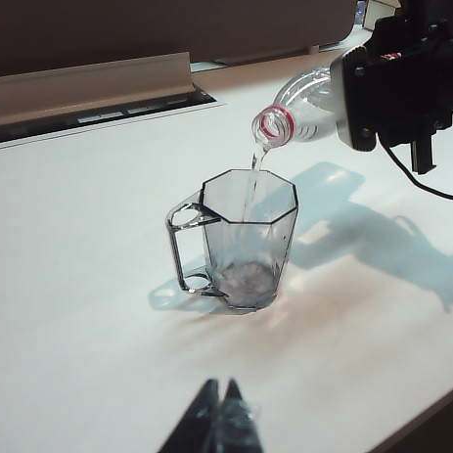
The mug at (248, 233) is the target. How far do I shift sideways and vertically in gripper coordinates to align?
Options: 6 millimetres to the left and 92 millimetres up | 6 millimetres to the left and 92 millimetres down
6 millimetres to the left and 92 millimetres down
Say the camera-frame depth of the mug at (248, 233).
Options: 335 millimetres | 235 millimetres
335 millimetres
